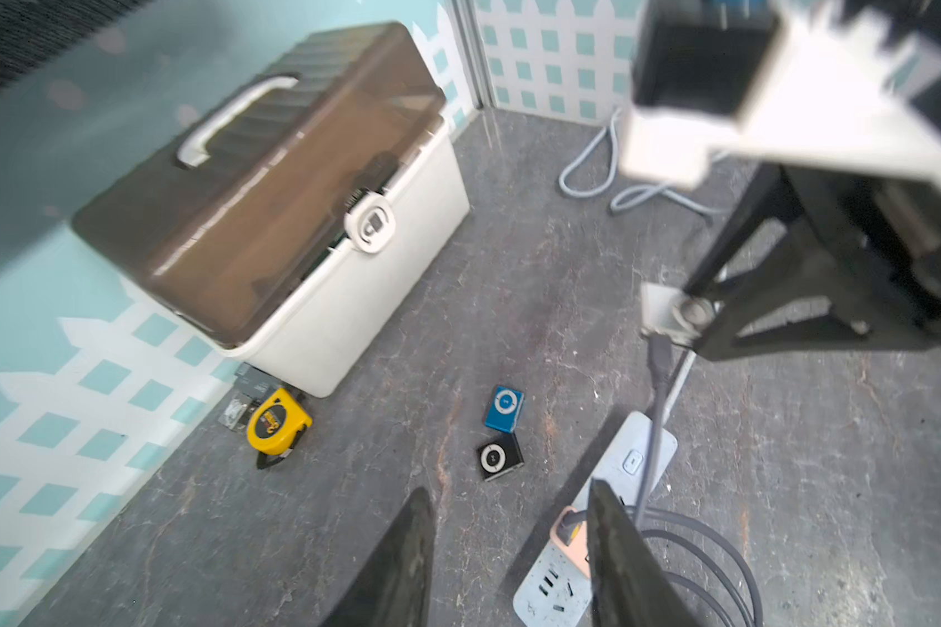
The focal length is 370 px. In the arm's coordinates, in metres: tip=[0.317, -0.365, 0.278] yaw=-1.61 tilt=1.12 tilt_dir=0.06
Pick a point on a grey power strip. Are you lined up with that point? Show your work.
Grey power strip: pixel (552, 596)
Going straight down, the gripper lands at: (566, 565)
Error right in the picture: about -0.012 m
Error up in the picture: about -0.017 m
Picture right, in the arm's axes = (cos(yaw), sin(yaw)) = (cos(-1.61), sin(-1.61)) = (-0.039, -0.999)
Picture up, in the arm's axes = (-sin(yaw), cos(yaw)) = (0.999, -0.039)
Move = error right * picture right + error up * picture up = -0.012 * (-0.039, -0.999) + (-0.017) * (0.999, -0.039) = (-0.017, 0.013) m
New position = tip + move = (0.317, -0.365) + (-0.017, 0.013) = (0.300, -0.352) m
Distance to move = sqrt((-0.017)^2 + 0.013^2) = 0.021 m
Lined up (within 0.02 m)? 0.021 >= 0.02, so no
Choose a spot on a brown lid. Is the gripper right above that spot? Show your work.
Brown lid: pixel (223, 216)
Going straight down, the gripper lands at: (566, 565)
Error right in the picture: about -0.225 m
Error up in the picture: about 0.200 m
Picture right, in the arm's axes = (cos(yaw), sin(yaw)) = (cos(-1.61), sin(-1.61)) = (-0.039, -0.999)
Picture up, in the arm's axes = (-sin(yaw), cos(yaw)) = (0.999, -0.039)
Move = error right * picture right + error up * picture up = -0.225 * (-0.039, -0.999) + 0.200 * (0.999, -0.039) = (0.209, 0.217) m
New position = tip + move = (0.317, -0.365) + (0.209, 0.217) = (0.526, -0.148) m
Distance to move = sqrt(0.209^2 + 0.217^2) = 0.301 m
Lined up (within 0.02 m)? 0.301 >= 0.02, so no
